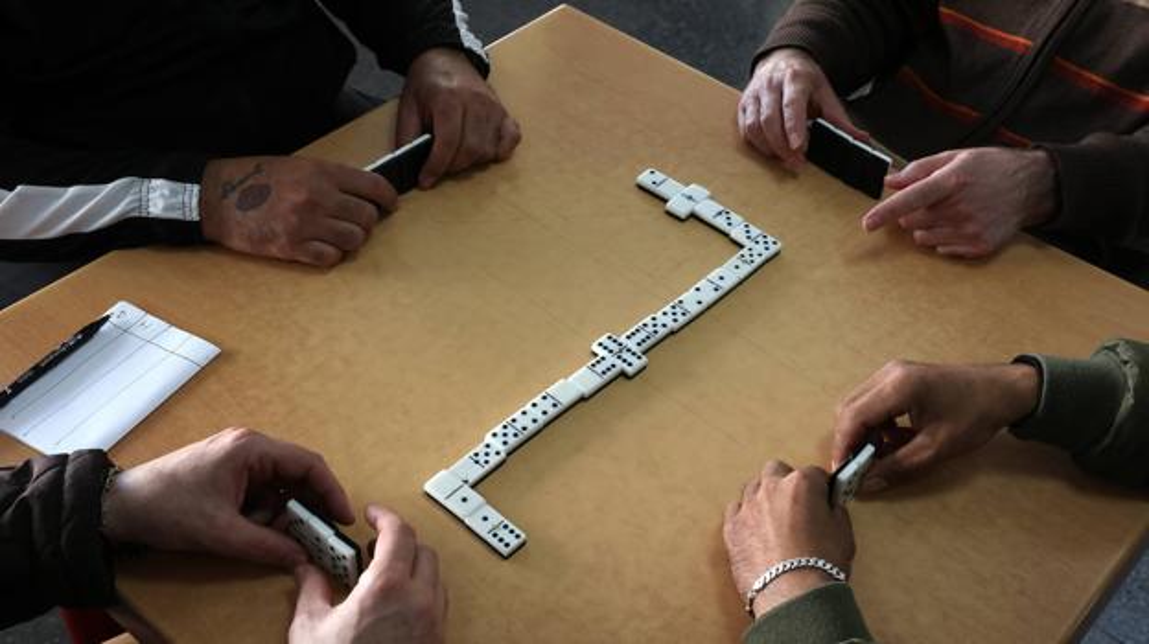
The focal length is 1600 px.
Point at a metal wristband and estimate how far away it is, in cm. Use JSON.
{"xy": [787, 569], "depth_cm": 108.8}
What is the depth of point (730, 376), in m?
1.237
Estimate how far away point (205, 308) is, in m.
1.259
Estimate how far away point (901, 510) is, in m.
1.156
